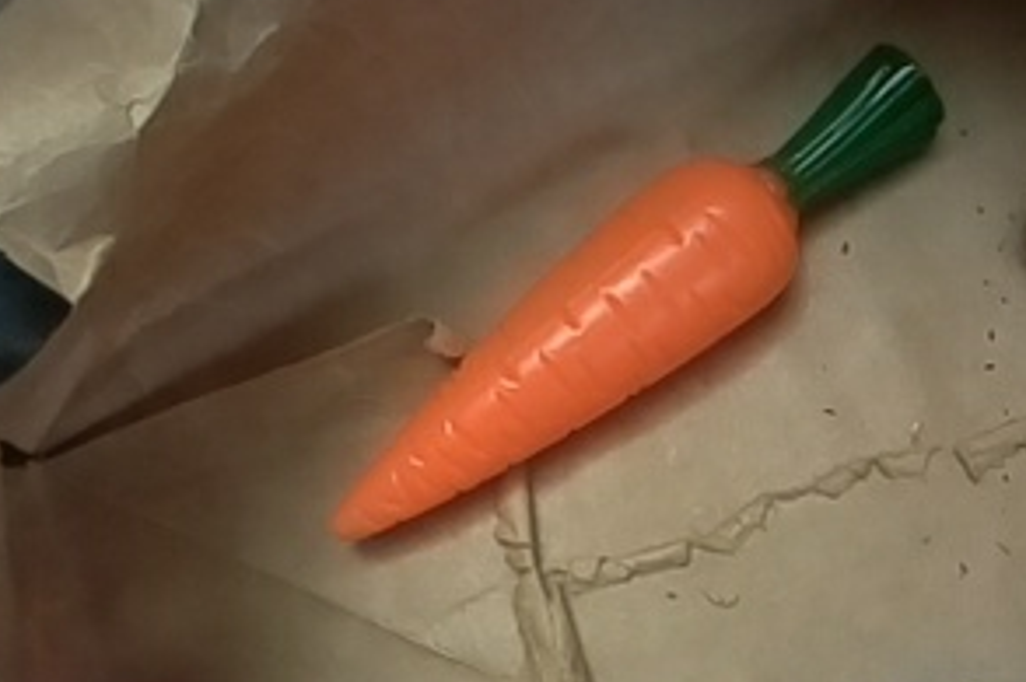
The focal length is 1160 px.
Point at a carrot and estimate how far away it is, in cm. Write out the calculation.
Position in the image: (705, 250)
Edge pixels: (338, 510), (930, 88)
Span in pixels = √((930 − 338)² + (510 − 88)²) = 727 px
Actual span ≈ 12.7 cm
Depth = focal length × actual span ÷ span in pixels = 1160 × 12.7 ÷ 727 = 20.3 cm
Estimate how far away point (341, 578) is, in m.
0.220
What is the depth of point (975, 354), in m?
0.202
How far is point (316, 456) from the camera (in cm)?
22.4
